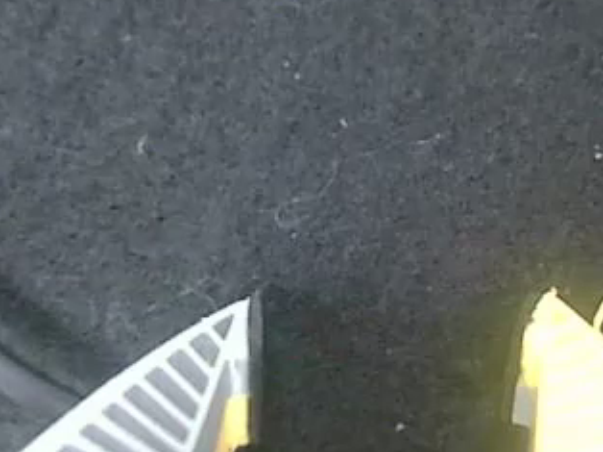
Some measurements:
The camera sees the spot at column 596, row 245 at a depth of 0.13 m.
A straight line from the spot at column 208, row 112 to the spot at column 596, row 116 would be 0.06 m long.
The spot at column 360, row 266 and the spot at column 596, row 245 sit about 0.04 m from each other.
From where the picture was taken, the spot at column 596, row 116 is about 0.13 m away.
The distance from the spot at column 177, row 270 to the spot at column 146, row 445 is 0.04 m.
